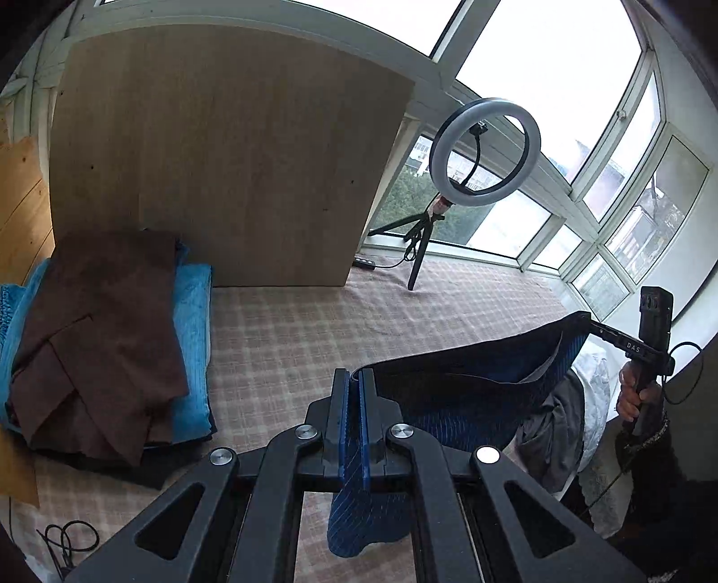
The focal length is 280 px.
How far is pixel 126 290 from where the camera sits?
22.8cm

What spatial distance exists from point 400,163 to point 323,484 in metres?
0.549

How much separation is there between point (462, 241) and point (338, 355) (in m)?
0.668

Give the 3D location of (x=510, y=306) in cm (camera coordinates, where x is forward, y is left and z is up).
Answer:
(81.5, -51.8, -1.5)

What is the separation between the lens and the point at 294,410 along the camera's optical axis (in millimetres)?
345

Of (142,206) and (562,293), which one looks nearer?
(142,206)

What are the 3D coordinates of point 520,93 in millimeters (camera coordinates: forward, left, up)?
(488, -456, 577)

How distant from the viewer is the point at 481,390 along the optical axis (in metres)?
0.165

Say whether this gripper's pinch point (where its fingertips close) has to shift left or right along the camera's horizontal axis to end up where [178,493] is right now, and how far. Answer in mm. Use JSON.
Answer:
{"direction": "left", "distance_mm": 44}

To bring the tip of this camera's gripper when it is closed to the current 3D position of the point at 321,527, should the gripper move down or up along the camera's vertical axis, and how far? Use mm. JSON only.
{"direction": "down", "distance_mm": 235}

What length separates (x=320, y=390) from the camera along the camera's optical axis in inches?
15.03

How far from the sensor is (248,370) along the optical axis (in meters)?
0.357

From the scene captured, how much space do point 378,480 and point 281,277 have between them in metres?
0.443

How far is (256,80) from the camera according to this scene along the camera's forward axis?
254 millimetres

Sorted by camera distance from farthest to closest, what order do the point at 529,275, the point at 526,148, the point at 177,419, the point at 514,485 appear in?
the point at 529,275 > the point at 526,148 > the point at 177,419 > the point at 514,485

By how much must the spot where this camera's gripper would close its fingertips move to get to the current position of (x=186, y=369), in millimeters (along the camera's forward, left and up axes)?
(116, 180, -37)

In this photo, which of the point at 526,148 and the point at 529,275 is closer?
the point at 526,148

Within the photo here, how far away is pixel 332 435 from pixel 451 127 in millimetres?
452

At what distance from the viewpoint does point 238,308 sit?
16.43 inches

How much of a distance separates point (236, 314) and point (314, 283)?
16.4 cm

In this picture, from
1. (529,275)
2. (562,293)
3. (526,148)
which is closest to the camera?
(526,148)

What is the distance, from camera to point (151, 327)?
221mm

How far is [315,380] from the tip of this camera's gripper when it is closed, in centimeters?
27.7

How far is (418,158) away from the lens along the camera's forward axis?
1.846 feet

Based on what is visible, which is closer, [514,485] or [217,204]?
[514,485]

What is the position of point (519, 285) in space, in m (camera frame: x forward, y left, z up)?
(0.988, -0.673, 0.070)

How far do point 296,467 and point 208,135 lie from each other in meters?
0.383
